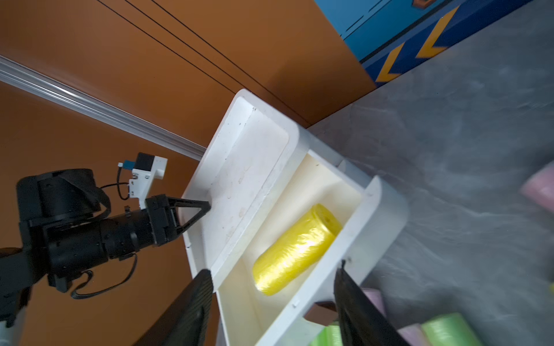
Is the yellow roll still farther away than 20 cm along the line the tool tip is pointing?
no
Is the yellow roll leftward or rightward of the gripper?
right
